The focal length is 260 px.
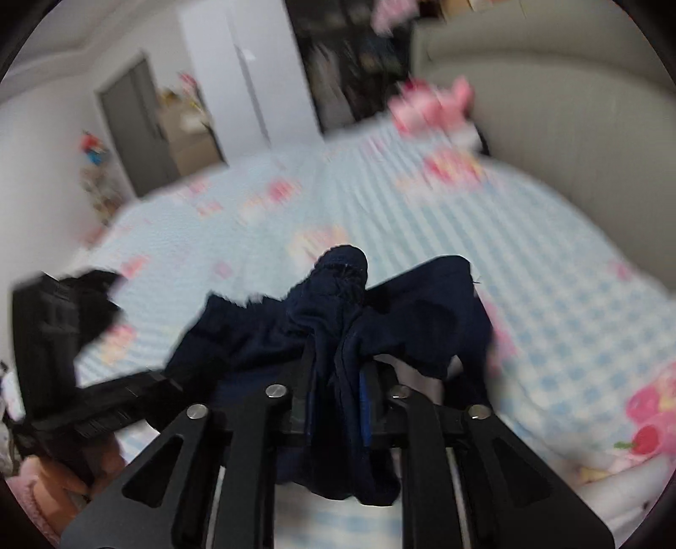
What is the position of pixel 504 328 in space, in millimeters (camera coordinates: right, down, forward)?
(174, 54, 226)

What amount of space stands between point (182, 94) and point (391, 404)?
258.5 cm

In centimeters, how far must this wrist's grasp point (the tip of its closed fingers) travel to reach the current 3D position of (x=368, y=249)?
30.6

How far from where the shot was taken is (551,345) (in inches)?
6.97

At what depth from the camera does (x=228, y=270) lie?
53.9cm

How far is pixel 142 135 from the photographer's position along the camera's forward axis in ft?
6.36

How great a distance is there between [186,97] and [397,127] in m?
1.99

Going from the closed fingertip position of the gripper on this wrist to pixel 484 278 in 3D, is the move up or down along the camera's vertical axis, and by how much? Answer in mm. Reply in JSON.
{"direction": "up", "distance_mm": 33}

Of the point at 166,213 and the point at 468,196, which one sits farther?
the point at 166,213

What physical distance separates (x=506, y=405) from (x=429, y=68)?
3.963 feet

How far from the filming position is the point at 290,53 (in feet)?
4.23

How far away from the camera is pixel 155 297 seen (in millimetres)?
539

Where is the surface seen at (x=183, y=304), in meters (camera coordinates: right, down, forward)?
(-0.327, 0.062, 0.487)

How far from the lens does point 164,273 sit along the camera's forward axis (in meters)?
0.61

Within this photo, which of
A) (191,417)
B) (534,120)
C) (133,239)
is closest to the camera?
(191,417)

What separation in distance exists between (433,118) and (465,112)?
115 mm

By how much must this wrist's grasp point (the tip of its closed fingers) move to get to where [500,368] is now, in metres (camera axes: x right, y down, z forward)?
(0.150, 0.049, 0.064)

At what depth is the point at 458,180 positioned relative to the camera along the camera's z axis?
0.43 meters

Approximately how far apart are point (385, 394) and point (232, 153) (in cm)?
213.9

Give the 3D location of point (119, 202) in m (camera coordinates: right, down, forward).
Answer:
(-2.434, -0.820, 2.087)

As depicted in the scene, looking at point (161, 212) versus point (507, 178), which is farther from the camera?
point (161, 212)

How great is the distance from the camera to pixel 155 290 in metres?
0.56

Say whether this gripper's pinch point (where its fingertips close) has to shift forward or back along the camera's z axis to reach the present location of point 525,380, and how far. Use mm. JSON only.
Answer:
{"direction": "forward", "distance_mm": 39}

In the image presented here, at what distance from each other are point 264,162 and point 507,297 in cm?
108.0

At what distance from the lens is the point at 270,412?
70 mm

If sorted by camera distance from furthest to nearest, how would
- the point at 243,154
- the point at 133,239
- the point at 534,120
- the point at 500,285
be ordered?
1. the point at 243,154
2. the point at 133,239
3. the point at 534,120
4. the point at 500,285

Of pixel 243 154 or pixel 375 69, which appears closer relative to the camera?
pixel 375 69
